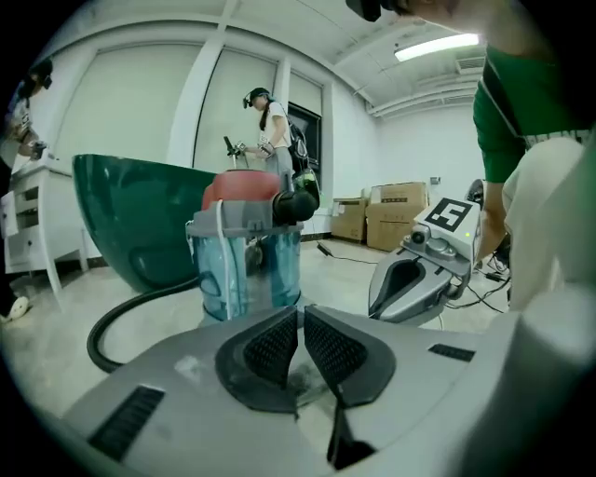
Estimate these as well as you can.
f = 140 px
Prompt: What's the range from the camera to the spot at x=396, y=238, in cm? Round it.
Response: 116 centimeters

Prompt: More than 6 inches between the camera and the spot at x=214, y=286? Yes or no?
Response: yes

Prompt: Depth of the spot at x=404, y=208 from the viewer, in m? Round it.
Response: 1.06 meters

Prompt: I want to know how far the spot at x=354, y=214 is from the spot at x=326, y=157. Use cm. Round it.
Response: 98 centimeters

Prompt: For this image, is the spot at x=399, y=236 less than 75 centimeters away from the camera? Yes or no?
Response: no

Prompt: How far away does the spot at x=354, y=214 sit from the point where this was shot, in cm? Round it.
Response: 152 centimeters

